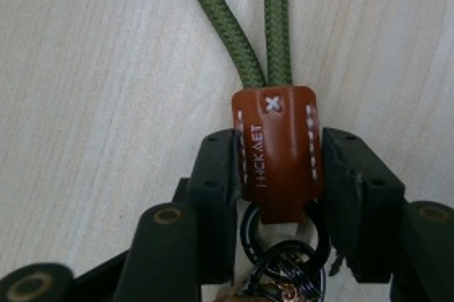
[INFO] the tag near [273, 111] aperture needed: 0.8 inches.
